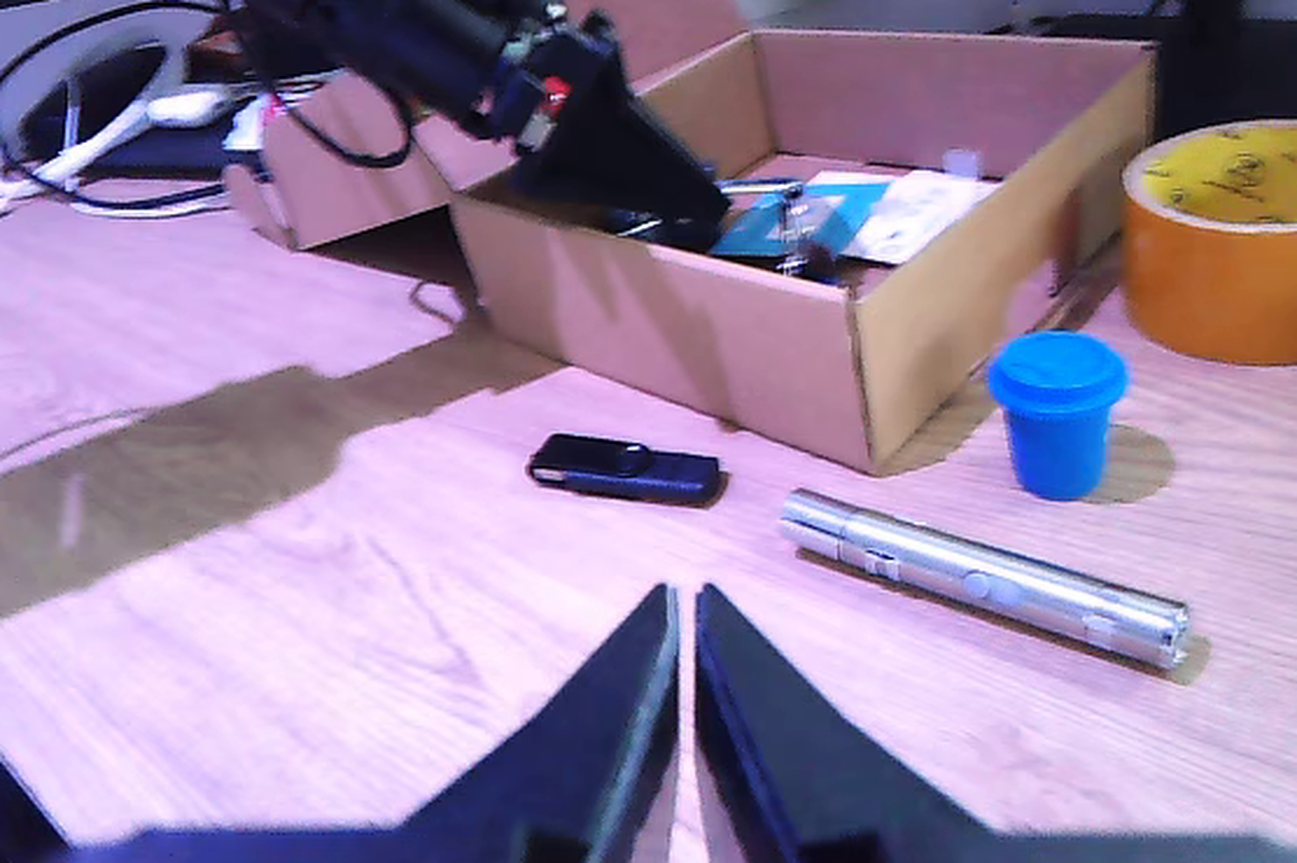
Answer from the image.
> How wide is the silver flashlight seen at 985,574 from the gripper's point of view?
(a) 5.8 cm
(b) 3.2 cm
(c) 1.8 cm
c
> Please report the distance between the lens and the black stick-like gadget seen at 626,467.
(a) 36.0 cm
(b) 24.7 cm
a
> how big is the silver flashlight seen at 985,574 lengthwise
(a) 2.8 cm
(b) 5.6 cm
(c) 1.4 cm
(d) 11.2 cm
d
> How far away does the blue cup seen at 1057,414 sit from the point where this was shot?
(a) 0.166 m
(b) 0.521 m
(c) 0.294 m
c
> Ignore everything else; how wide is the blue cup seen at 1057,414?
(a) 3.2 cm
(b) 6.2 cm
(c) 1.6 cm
a
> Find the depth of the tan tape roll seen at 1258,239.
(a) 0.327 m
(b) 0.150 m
a
